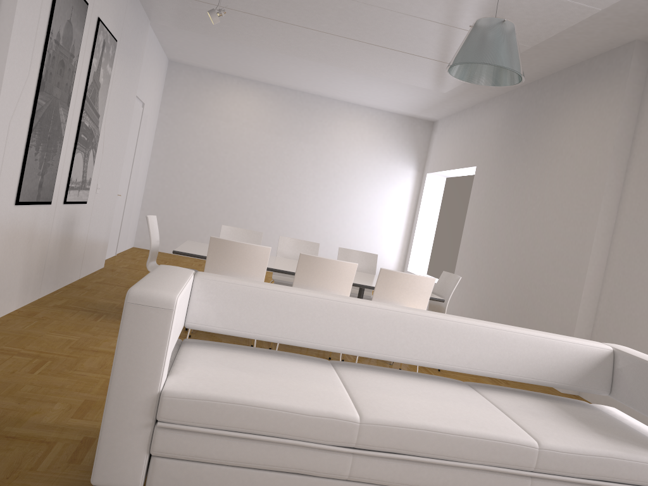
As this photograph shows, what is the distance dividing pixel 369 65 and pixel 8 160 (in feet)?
15.8

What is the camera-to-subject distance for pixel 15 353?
3.58 meters

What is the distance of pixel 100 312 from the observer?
5.06 meters

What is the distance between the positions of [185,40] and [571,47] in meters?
5.63

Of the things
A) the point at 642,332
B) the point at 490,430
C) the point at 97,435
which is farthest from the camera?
the point at 642,332

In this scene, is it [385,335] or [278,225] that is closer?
[385,335]

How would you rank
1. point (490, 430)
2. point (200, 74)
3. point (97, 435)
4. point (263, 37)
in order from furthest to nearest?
point (200, 74) > point (263, 37) > point (97, 435) > point (490, 430)

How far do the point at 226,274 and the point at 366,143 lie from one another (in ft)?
23.2

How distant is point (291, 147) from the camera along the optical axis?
10731 mm

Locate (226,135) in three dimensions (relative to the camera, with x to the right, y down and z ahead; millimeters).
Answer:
(-1825, -1807, 10544)

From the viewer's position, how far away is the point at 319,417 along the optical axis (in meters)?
2.12

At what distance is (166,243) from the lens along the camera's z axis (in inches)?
413

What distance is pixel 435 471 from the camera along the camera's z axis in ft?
7.21

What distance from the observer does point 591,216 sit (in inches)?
219

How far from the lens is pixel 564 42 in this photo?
582 centimetres

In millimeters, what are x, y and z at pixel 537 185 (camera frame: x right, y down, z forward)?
(2554, -552, 6708)

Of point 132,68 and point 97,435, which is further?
point 132,68

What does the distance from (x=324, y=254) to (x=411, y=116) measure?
318 cm

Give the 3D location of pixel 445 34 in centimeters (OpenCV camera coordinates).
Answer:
(125, -203, 578)

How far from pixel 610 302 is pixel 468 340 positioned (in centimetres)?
316

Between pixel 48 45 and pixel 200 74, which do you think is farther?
pixel 200 74

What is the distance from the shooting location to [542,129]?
22.5 feet

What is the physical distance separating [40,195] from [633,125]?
214 inches
